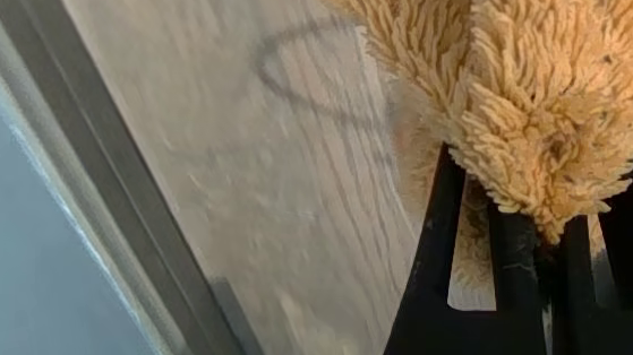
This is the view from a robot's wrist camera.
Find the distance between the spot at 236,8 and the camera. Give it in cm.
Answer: 48.2
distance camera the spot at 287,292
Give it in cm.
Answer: 67.5
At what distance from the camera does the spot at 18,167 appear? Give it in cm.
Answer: 47.5
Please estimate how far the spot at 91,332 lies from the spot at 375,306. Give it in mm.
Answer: 243
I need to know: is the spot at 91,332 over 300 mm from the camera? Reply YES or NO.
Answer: YES
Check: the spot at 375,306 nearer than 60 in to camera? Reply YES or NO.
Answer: YES
